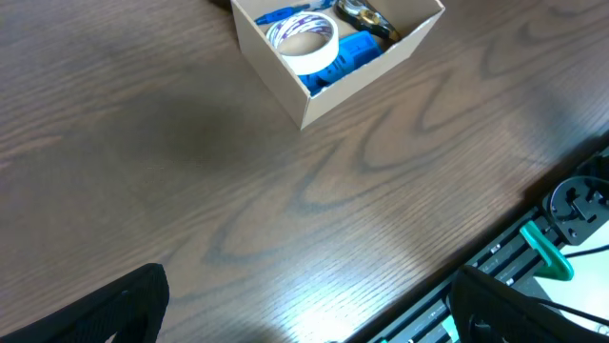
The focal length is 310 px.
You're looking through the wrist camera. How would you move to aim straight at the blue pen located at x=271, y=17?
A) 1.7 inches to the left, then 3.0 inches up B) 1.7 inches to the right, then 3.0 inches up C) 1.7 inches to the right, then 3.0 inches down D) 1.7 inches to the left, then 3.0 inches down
A) 1.7 inches to the left, then 3.0 inches up
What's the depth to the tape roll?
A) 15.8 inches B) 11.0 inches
A) 15.8 inches
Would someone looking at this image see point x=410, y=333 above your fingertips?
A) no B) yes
A) no
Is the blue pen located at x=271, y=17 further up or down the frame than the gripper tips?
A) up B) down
A) up
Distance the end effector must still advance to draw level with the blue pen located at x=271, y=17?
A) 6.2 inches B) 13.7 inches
B) 13.7 inches
